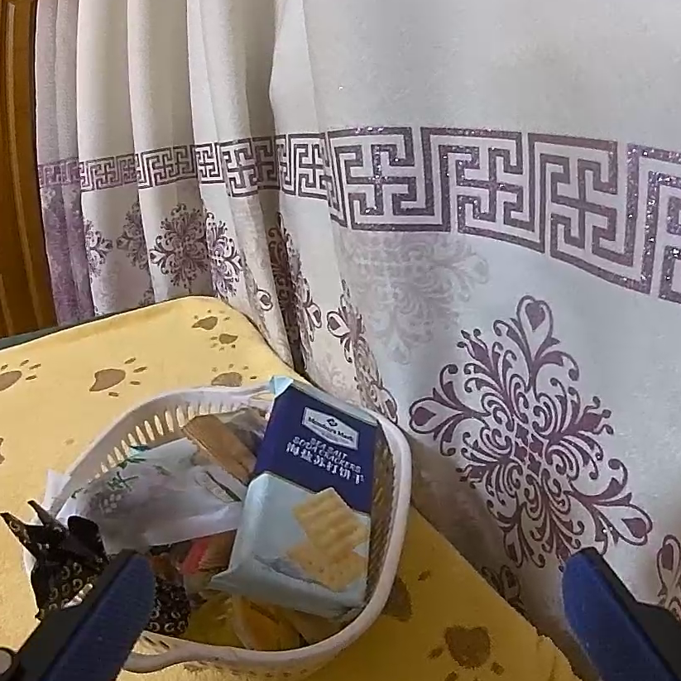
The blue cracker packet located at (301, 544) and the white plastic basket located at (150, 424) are 144 mm apart.
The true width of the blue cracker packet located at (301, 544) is 54 mm.
